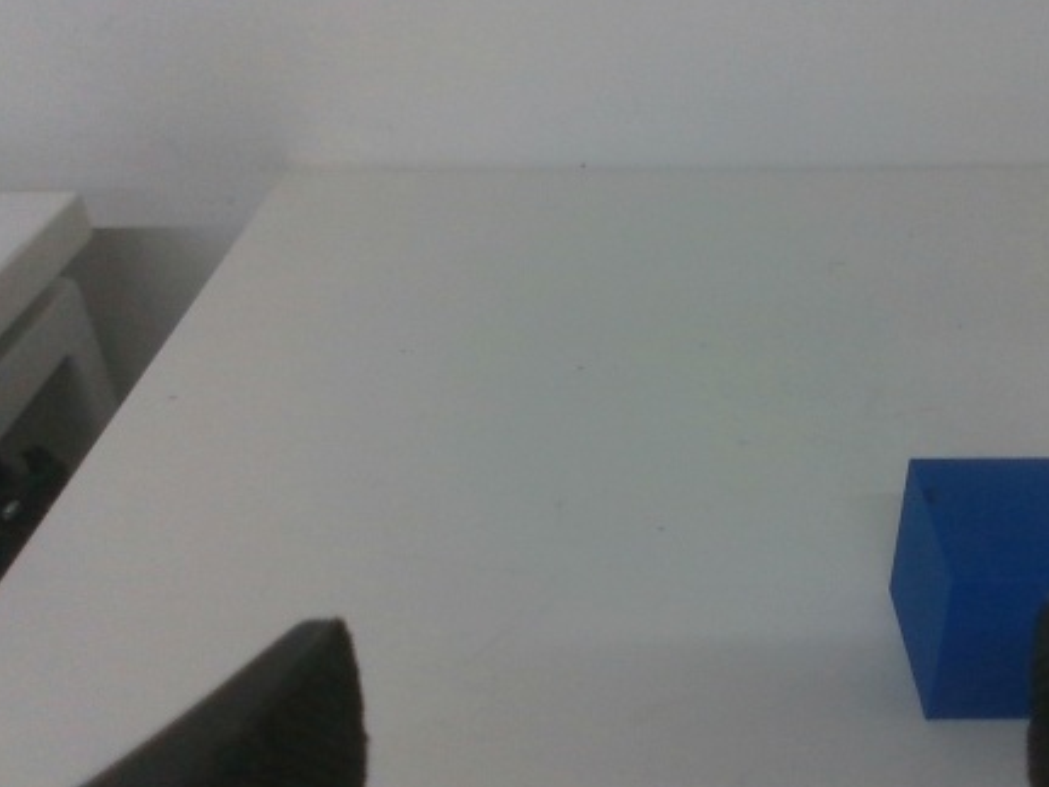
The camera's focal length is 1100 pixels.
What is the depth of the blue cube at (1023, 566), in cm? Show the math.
Actual size ≈ 6.9 cm
Edge pixels: (1023, 457), (1023, 717)
Apparent size = 717 - 457 = 260 px
Distance = focal length × actual size / apparent size = 1100 × 6.9 / 260 = 29.2 cm
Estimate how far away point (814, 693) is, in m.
0.301
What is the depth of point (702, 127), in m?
0.605
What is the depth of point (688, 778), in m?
0.278
